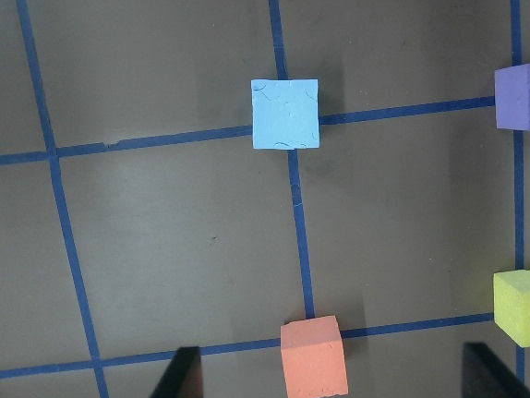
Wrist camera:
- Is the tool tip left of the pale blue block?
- No.
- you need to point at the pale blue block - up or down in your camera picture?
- Up, in the camera frame.
